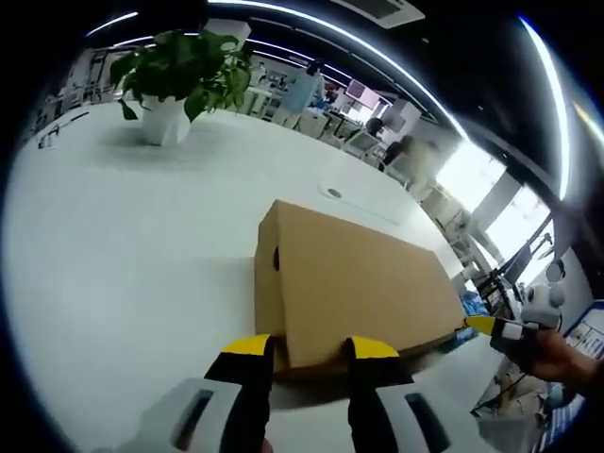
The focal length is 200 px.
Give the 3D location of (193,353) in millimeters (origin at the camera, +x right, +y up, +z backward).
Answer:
(-106, -99, -139)

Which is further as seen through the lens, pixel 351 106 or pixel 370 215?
pixel 351 106

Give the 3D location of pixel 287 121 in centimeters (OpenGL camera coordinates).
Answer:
(-29.9, 162.3, -223.4)

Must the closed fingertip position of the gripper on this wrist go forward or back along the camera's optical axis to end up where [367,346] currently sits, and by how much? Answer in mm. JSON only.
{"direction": "back", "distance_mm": 28}

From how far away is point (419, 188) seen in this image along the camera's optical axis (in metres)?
3.098

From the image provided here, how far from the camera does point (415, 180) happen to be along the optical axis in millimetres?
2972

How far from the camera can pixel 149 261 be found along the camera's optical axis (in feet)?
0.564

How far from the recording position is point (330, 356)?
10.3cm

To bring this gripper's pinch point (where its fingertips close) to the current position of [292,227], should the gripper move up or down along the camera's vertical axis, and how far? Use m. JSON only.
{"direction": "up", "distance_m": 0.064}

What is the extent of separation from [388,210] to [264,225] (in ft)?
1.763

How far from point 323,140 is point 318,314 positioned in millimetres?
2880

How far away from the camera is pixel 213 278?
0.203m

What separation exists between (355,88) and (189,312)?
3.276m

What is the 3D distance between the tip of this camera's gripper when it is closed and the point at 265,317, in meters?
0.039

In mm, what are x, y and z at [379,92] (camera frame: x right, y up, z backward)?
(2070, 4547, -4339)

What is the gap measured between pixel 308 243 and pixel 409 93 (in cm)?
547.2

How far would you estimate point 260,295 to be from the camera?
168 millimetres

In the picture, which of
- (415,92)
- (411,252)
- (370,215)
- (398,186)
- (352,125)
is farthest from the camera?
(415,92)

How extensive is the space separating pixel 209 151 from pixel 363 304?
18.13 inches

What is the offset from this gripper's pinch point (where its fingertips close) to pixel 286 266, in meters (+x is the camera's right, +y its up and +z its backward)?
(-0.013, 0.036, -0.009)

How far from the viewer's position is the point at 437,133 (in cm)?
383.3

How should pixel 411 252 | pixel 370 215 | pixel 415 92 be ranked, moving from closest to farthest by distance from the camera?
pixel 411 252, pixel 370 215, pixel 415 92

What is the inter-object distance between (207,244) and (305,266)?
0.515ft

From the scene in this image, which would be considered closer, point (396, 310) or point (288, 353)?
point (288, 353)

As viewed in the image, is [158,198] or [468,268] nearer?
[158,198]

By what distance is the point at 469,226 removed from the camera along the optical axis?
314.9 cm

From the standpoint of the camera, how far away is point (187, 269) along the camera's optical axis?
0.194 metres
